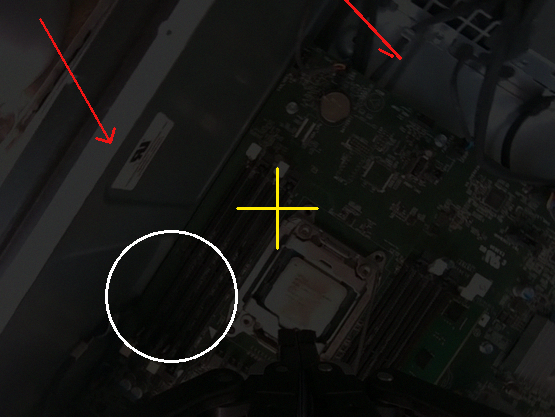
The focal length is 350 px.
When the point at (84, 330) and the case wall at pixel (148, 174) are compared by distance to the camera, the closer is the case wall at pixel (148, 174).
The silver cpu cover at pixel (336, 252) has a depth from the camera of 22.2cm.
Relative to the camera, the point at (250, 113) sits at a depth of 22.2cm.
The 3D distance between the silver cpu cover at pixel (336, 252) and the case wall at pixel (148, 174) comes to 13.2cm.
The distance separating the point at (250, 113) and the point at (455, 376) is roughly 22.0cm.
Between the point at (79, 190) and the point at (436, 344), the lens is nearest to the point at (79, 190).
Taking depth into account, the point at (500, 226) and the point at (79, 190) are 24.4cm apart.
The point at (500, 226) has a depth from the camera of 22.6cm.
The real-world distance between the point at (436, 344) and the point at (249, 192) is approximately 14.9cm.
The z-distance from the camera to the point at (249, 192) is 22.5cm.
